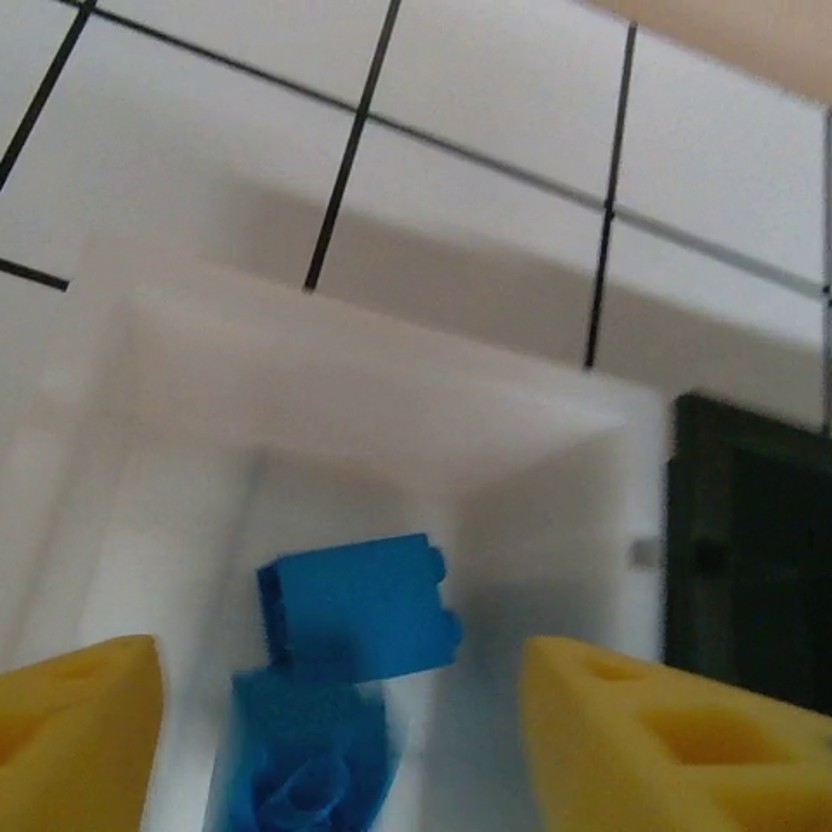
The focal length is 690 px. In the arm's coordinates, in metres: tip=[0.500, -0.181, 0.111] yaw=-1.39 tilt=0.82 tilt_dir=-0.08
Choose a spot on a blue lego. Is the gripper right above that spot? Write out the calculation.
Blue lego: pixel (354, 614)
Spot straight below the gripper: (255, 662)
Error right in the image ≈ 0.021 m
Error up in the image ≈ 0.011 m
Image right, in the arm's axes = (cos(yaw), sin(yaw)) = (cos(-1.39), sin(-1.39)) = (0.180, -0.984)
Image up, in the arm's axes = (-sin(yaw), cos(yaw)) = (0.984, 0.180)
Move = error right · image right + error up · image up = 0.021 · (0.180, -0.984) + 0.011 · (0.984, 0.180) = (0.015, -0.019) m
New position = tip + move = (0.500, -0.181) + (0.015, -0.019) = (0.515, -0.200) m
Distance to move = √(0.015² + (-0.019)²) = 0.024 m
Lined up (within 0.02 m)? 0.024 ≥ 0.02, so no
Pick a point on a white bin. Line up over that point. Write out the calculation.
White bin: pixel (226, 420)
Spot straight below the gripper: (255, 662)
Error right in the image ≈ -0.010 m
Error up in the image ≈ 0.059 m
Image right, in the arm's axes = (cos(yaw), sin(yaw)) = (cos(-1.39), sin(-1.39)) = (0.180, -0.984)
Image up, in the arm's axes = (-sin(yaw), cos(yaw)) = (0.984, 0.180)
Move = error right · image right + error up · image up = -0.010 · (0.180, -0.984) + 0.059 · (0.984, 0.180) = (0.056, 0.020) m
New position = tip + move = (0.500, -0.181) + (0.056, 0.020) = (0.556, -0.161) m
Distance to move = √(0.056² + 0.020²) = 0.059 m
Already lined up (within 0.02 m)? 0.059 ≥ 0.02, so no
